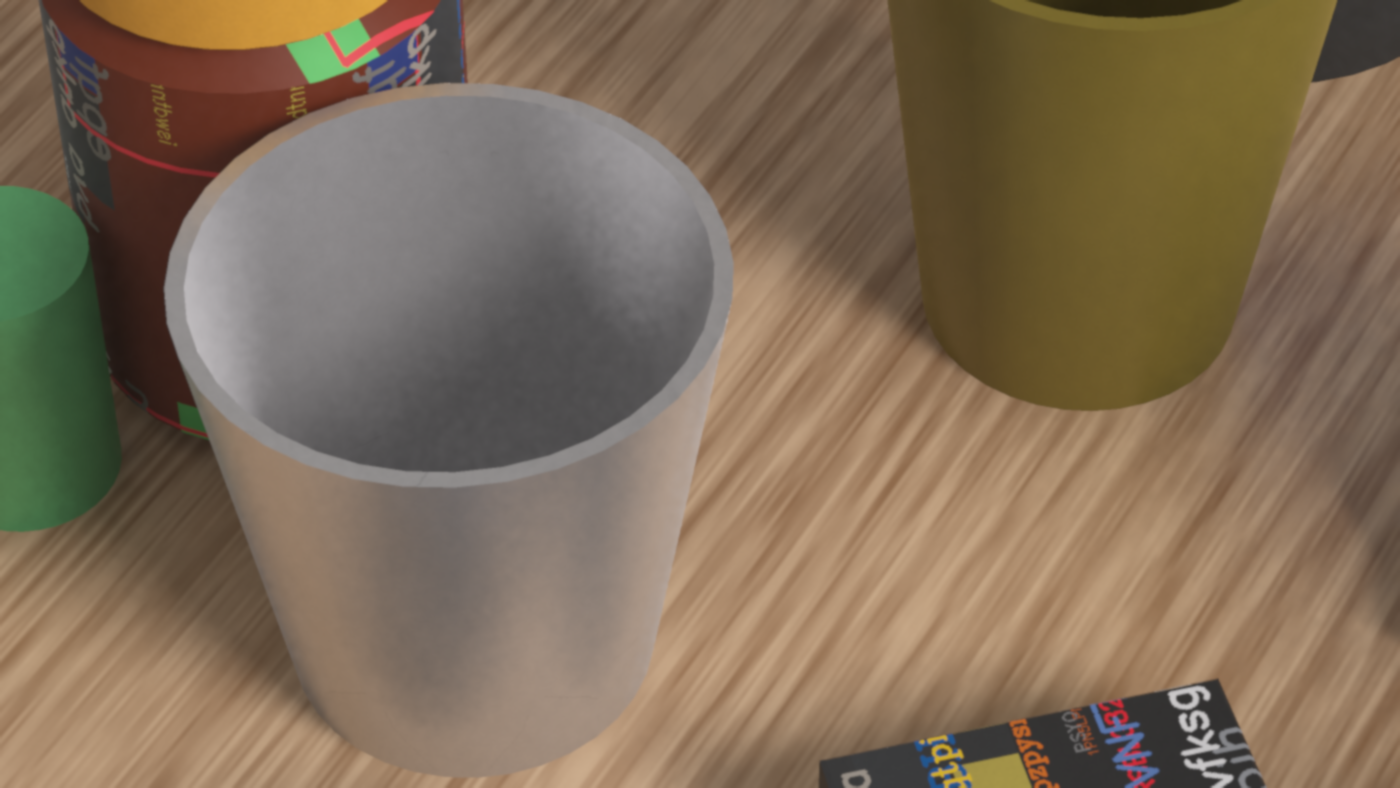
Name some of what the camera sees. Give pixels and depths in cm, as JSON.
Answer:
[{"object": "cup", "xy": [457, 354], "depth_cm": 68.2}]

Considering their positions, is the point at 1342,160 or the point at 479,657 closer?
the point at 479,657

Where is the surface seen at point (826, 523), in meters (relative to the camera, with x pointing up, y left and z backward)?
(-0.023, -0.022, -0.702)

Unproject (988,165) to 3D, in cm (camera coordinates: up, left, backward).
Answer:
(3.8, -4.9, -67.5)

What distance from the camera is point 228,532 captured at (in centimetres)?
70.1

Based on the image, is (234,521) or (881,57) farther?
(881,57)

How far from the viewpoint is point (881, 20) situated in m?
0.792

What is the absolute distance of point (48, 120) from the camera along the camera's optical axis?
0.773m

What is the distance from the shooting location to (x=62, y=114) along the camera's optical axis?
2.217 feet

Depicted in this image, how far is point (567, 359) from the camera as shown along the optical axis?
0.677 meters

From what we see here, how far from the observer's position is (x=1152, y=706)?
63.9 cm

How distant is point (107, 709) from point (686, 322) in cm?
12.1

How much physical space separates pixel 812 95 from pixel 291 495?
20.4 centimetres

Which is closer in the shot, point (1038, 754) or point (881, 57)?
point (1038, 754)

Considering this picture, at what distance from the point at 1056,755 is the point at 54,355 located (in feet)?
0.595

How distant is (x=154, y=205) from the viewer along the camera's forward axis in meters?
0.668

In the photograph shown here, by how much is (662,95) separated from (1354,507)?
0.162 m

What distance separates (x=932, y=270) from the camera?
717 millimetres
